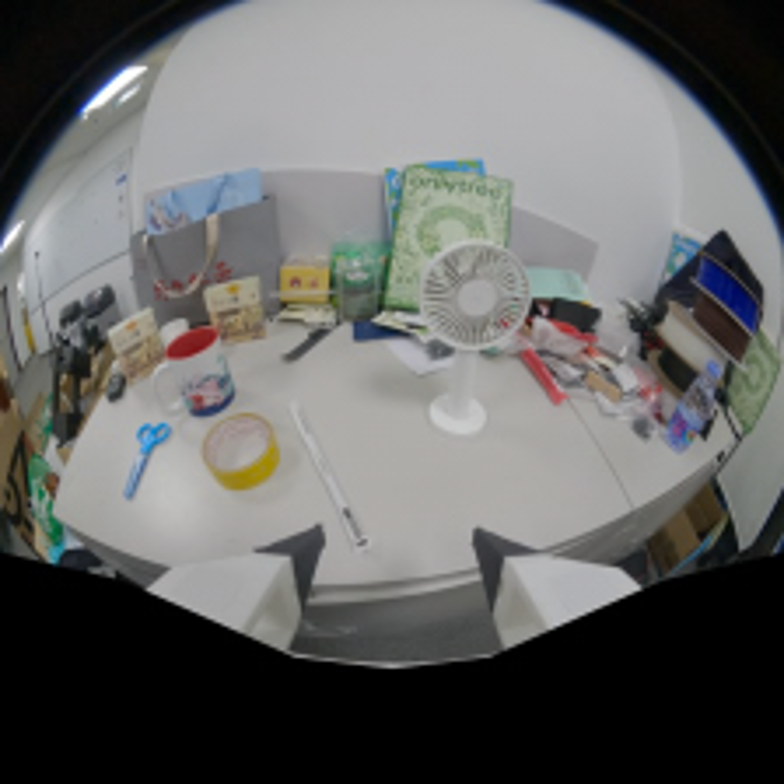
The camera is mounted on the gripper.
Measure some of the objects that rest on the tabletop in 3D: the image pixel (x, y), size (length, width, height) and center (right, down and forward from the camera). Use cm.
1. yellow tape roll: [243, 449]; [9.5, 8.8, 3.2]; [-16.7, 6.3, 29.7] cm

